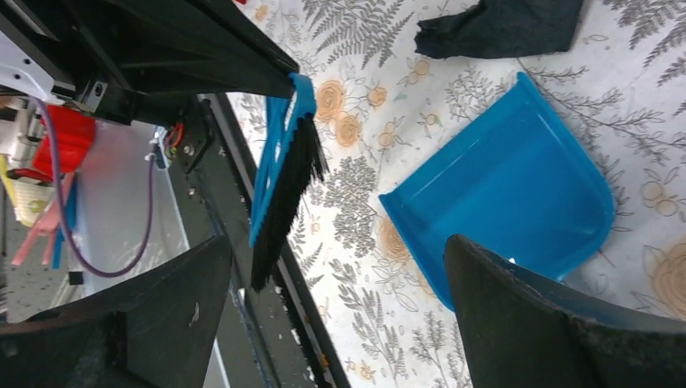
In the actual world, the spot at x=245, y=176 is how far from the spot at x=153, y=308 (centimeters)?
approximately 37.1 centimeters

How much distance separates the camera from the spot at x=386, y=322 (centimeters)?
approximately 30.0 centimeters

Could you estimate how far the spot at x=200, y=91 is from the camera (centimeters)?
approximately 20.0 centimeters

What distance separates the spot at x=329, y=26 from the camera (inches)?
approximately 14.9 inches

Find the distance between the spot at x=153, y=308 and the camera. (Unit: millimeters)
approximately 86 millimeters

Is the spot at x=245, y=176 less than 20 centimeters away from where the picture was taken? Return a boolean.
false

